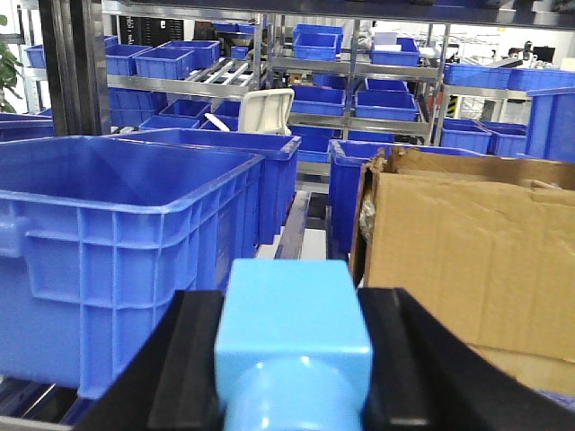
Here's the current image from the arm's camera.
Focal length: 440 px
> Going by depth from the camera, is the point at (496, 312) the nearer one relative to the point at (287, 324)? Answer yes or no.
no
> How far is the point at (66, 149) from where the picture was taken? Round it.
The distance from the camera to the point at (66, 149) comes out to 27 inches.
> Which is the closer of the two, the point at (526, 353) or the point at (87, 34)?
In this photo, of the point at (526, 353) and the point at (87, 34), the one closer to the camera is the point at (526, 353).
> depth of the point at (411, 290)
Round it.
The picture puts the point at (411, 290) at a depth of 17 inches.
> what is distance of the point at (547, 100) to the camera
Round it.
From the viewpoint of this photo, the point at (547, 100) is 40 inches away.
> distance from the point at (496, 312) to the point at (547, 100)? Round it.
The 3D distance between the point at (496, 312) and the point at (547, 100) comes to 31 inches.
